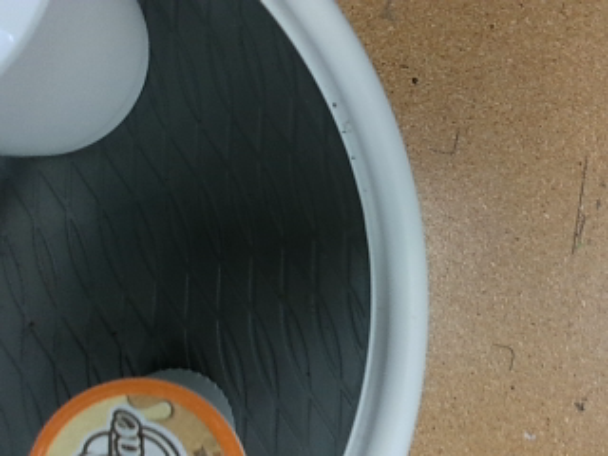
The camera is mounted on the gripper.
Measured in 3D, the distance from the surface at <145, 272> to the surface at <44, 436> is 5.7 cm.
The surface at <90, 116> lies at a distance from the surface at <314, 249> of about 7.3 cm.
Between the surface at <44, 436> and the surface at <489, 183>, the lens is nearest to the surface at <44, 436>.
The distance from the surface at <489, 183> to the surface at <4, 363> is 28.3 cm.
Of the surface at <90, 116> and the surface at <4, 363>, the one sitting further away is the surface at <4, 363>.
